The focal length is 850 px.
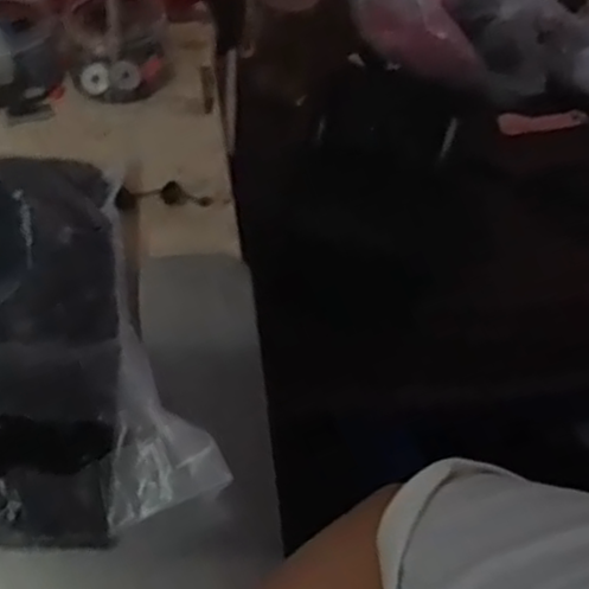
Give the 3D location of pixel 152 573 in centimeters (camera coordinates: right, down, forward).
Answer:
(-8.0, 15.5, 46.2)

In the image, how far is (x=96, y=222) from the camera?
546mm

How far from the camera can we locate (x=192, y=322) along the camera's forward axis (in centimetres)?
53.3

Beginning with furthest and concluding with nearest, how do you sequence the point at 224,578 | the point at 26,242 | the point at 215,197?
the point at 215,197 > the point at 26,242 > the point at 224,578

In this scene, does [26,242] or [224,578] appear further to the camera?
[26,242]

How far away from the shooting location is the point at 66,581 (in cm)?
44.7

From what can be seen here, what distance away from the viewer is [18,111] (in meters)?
0.664

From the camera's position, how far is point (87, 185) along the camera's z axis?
1.923 feet

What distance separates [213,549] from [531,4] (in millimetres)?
737

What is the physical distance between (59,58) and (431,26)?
0.409m

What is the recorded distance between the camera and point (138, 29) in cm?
68.0

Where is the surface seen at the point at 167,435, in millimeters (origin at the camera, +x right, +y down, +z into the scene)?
(-72, 80, 471)

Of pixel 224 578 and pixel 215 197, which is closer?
pixel 224 578

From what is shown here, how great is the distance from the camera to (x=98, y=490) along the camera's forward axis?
452 mm

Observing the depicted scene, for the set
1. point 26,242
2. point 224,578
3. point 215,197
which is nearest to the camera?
point 224,578

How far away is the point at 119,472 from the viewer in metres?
0.464

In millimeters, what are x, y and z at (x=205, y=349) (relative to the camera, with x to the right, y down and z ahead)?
(-57, 34, 527)

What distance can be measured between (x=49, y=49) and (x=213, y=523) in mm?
407

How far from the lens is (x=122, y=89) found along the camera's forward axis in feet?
2.206

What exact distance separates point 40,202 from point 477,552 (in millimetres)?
343

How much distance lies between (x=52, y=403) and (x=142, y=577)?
109 mm

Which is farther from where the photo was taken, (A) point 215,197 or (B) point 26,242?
(A) point 215,197

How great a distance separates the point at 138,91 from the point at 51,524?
1.225 ft
